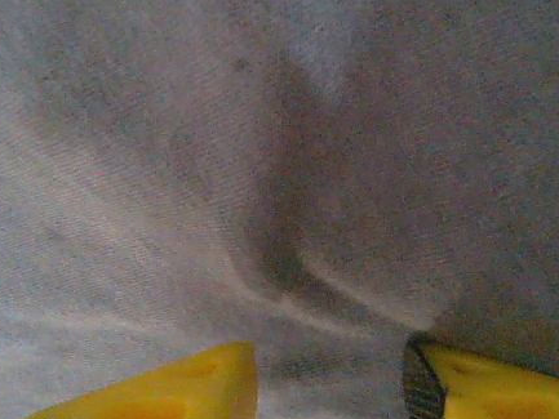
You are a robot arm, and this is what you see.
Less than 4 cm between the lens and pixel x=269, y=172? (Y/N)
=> N
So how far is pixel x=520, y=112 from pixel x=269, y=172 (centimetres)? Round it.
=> 4 cm
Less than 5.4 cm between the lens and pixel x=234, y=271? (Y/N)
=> N
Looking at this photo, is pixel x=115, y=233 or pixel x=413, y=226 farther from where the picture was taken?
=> pixel x=115, y=233
